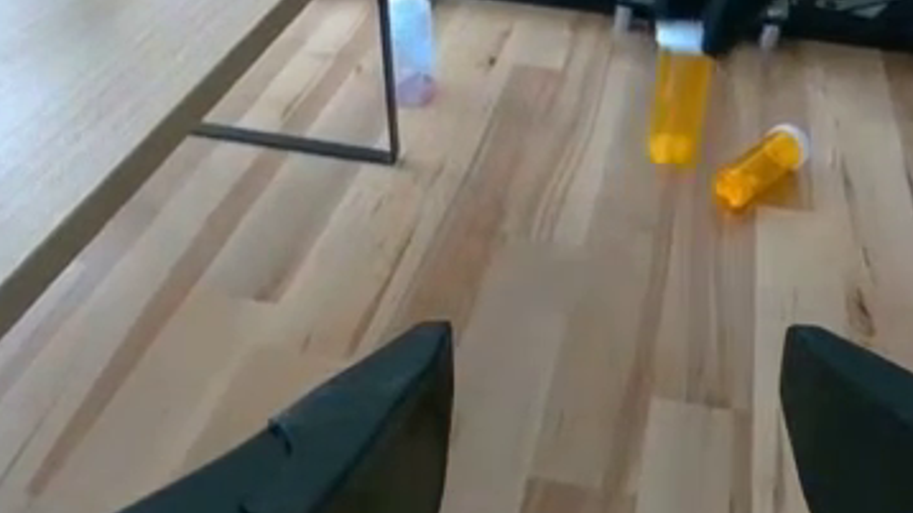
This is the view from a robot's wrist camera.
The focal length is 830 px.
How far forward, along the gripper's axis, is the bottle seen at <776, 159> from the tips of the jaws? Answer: 35.9 centimetres
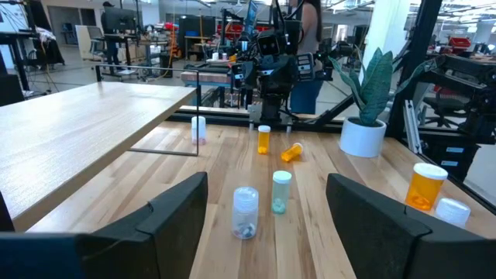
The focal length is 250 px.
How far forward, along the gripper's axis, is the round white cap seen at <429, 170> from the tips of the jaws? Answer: 26.7 centimetres
